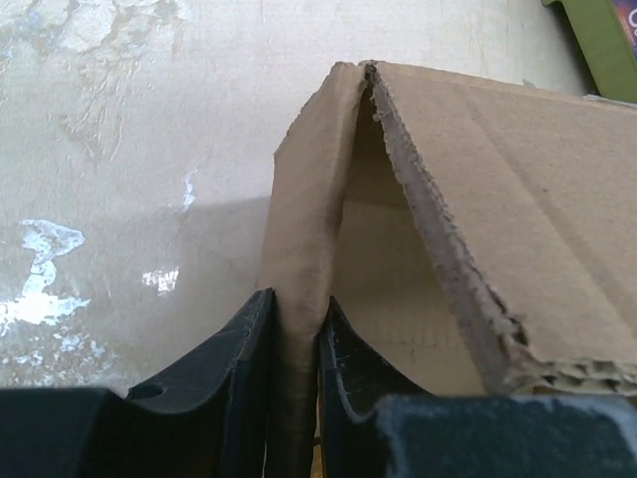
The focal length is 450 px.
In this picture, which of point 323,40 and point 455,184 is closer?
point 455,184

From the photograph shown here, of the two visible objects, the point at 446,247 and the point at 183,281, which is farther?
the point at 183,281

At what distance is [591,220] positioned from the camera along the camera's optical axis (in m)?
0.101

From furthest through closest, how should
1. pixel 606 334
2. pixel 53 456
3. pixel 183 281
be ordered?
pixel 183 281 → pixel 606 334 → pixel 53 456

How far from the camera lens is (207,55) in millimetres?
304

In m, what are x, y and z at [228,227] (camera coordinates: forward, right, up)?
(0.294, -0.059, 0.008)

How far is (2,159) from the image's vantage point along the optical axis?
250 millimetres

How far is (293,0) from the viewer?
1.099ft

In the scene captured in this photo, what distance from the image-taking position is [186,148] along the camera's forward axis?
29.0 centimetres

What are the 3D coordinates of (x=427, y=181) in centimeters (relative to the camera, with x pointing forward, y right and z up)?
(10.1, 2.5, 1.3)

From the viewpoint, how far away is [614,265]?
9.0 cm

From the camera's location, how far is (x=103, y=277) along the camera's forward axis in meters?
0.262

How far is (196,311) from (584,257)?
234 millimetres

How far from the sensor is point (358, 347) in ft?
0.322

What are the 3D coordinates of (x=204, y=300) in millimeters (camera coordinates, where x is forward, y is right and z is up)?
(283, -72, -38)

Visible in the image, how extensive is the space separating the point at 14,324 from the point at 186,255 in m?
0.098

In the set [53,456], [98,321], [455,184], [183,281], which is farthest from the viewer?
[183,281]

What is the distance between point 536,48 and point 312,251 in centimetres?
42.1

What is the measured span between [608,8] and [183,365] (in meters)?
0.468

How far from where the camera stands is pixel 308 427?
4.55 inches

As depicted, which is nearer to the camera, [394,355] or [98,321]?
[98,321]

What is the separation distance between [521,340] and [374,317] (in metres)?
0.227

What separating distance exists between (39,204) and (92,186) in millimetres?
30
